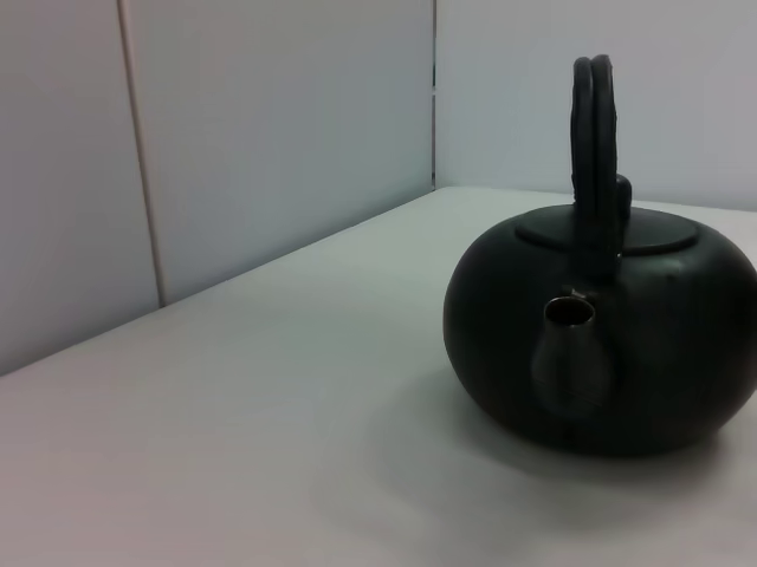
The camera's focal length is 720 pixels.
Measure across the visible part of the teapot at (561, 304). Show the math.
Physical size ≈ 11.5 cm
Edges: (457, 376), (685, 219)
Size in pixels = √((685 - 457)² + (376 - 219)²) = 277 px
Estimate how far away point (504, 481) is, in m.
0.285
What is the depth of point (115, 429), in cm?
33.4
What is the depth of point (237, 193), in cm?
52.6
